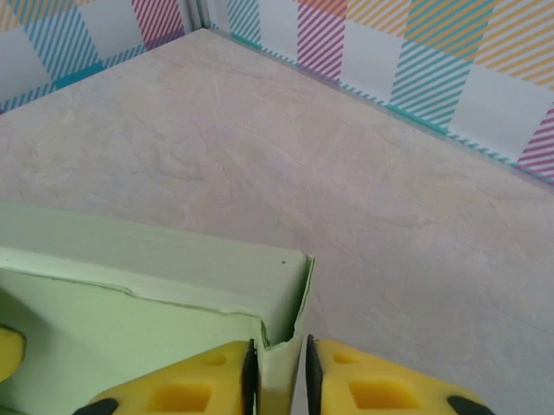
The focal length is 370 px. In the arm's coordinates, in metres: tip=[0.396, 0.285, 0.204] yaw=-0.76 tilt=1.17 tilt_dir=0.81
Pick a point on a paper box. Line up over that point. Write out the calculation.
Paper box: at (122, 323)
Spot straight below the gripper: (281, 359)
Offset right in the image ≈ -0.053 m
Offset up in the image ≈ 0.021 m
Image right, in the arm's axes = (cos(yaw), sin(yaw)) = (cos(-0.76), sin(-0.76)) = (0.725, -0.689)
Image up, in the arm's axes = (-sin(yaw), cos(yaw)) = (0.689, 0.725)
Move = offset right * image right + offset up * image up = -0.053 * (0.725, -0.689) + 0.021 * (0.689, 0.725) = (-0.024, 0.052) m
New position = tip + move = (0.396, 0.285) + (-0.024, 0.052) = (0.372, 0.337) m
Distance to move = sqrt((-0.024)^2 + 0.052^2) = 0.057 m
Lined up before the move (within 0.02 m)? 0.057 >= 0.02, so no
